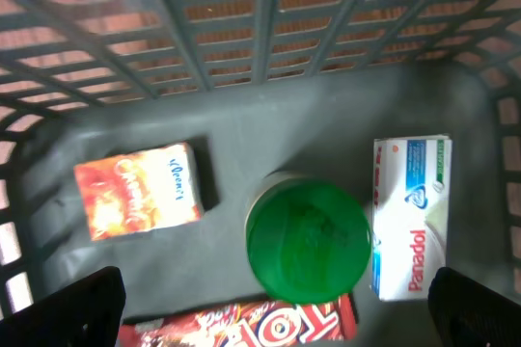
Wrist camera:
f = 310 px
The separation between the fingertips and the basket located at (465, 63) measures 0.24 metres.
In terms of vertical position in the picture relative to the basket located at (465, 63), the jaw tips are further down.
